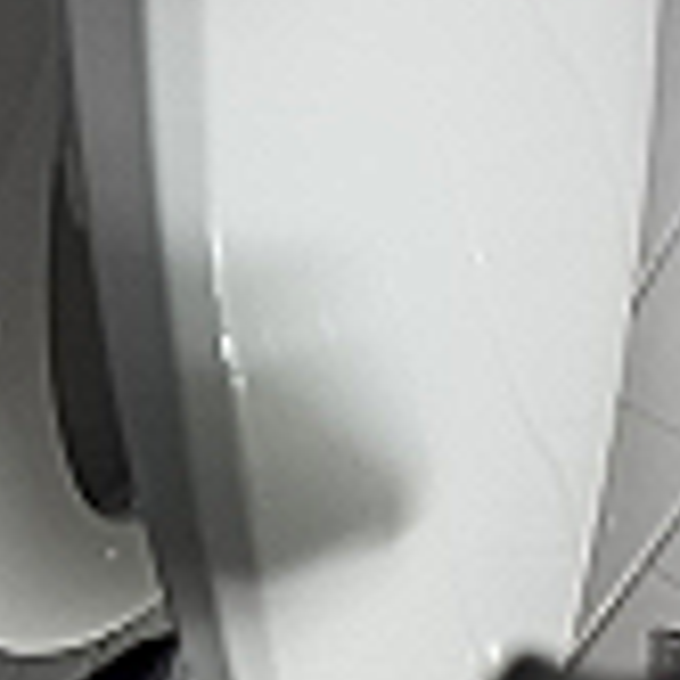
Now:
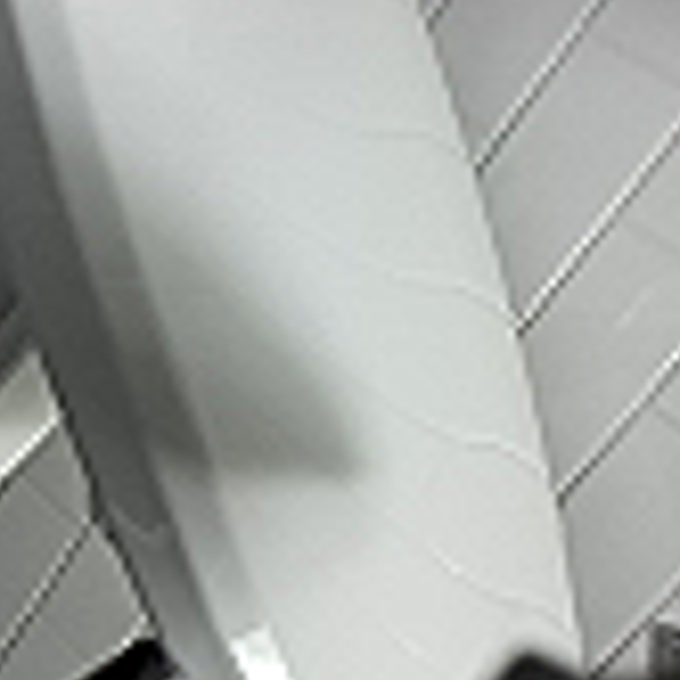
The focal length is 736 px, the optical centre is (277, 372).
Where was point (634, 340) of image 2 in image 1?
out of view
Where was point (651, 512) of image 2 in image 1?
out of view
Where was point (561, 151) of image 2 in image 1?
out of view
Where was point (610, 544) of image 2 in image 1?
out of view
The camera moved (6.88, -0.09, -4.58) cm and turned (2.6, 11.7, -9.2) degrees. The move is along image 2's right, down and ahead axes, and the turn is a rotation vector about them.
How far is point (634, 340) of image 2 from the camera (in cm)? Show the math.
Same point in image 1: out of view, so can't triangulate
Estimated depth: about 44.1 cm
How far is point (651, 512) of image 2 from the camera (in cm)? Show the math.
Same point in image 1: out of view, so can't triangulate
Estimated depth: about 44.0 cm
